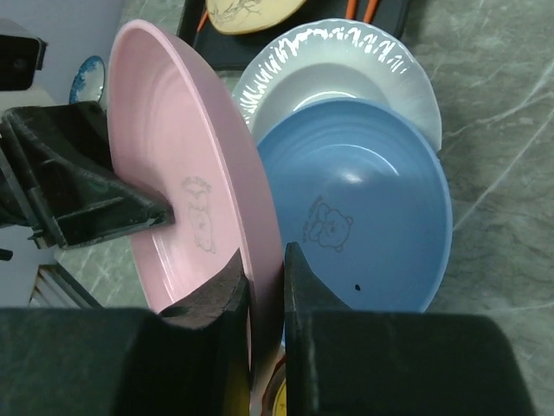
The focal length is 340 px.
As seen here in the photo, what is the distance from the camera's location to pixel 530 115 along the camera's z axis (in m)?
0.257

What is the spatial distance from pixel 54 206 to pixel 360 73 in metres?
0.245

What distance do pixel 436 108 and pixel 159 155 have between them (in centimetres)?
18.9

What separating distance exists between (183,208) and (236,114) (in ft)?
0.401

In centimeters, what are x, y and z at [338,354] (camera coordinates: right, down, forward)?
(0.5, 1.4, 3.2)

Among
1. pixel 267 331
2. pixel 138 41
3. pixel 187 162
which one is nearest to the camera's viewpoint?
pixel 267 331

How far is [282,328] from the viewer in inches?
4.54

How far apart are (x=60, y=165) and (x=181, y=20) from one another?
14.24 inches

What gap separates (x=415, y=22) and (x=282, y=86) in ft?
0.463

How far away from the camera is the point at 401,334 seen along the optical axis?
3.3cm

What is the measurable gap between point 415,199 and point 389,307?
0.076 metres

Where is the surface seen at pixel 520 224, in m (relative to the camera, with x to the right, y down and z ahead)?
(0.177, 0.014, 0.252)

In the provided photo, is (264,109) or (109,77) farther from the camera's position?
(264,109)

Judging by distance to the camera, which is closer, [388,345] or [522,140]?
[388,345]

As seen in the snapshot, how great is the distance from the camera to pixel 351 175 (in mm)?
271

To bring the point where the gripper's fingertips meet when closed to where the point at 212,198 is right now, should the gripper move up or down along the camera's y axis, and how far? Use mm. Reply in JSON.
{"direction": "up", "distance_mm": 22}

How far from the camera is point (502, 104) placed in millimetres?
269

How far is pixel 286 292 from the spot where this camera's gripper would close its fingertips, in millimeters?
59

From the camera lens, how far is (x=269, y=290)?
107 mm

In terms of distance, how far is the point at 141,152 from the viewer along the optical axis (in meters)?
0.235

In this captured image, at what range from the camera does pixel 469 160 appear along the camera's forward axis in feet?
0.909

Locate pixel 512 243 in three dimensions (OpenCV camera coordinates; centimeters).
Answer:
(17.2, 2.8, 25.3)

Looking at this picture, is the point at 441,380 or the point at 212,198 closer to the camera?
the point at 441,380

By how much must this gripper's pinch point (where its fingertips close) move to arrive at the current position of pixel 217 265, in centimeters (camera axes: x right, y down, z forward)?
(-3.3, 1.6, 4.7)

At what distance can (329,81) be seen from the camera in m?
0.291

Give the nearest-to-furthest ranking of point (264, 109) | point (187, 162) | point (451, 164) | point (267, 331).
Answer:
point (267, 331)
point (187, 162)
point (451, 164)
point (264, 109)

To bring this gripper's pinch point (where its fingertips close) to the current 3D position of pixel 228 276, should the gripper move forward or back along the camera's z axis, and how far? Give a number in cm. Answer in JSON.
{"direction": "back", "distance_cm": 4.8}
